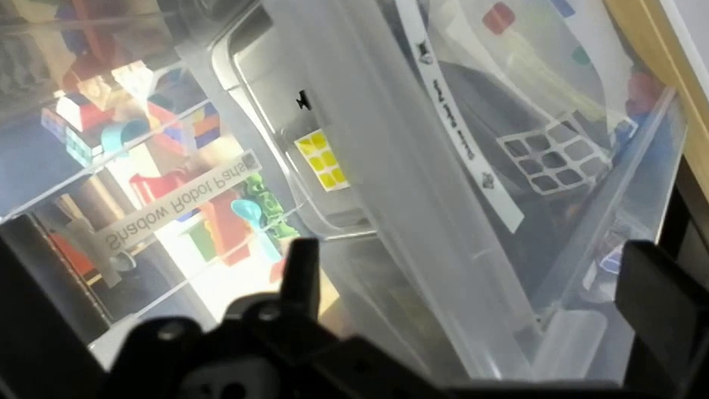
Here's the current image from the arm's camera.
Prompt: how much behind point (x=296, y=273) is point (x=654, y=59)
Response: ~23.2 centimeters

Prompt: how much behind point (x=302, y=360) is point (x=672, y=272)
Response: ~4.1 centimeters

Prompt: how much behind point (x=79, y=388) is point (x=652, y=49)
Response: ~23.9 centimeters

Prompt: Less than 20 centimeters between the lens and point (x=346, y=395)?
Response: yes

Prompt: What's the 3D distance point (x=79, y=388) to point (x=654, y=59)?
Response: ~37.9 centimeters

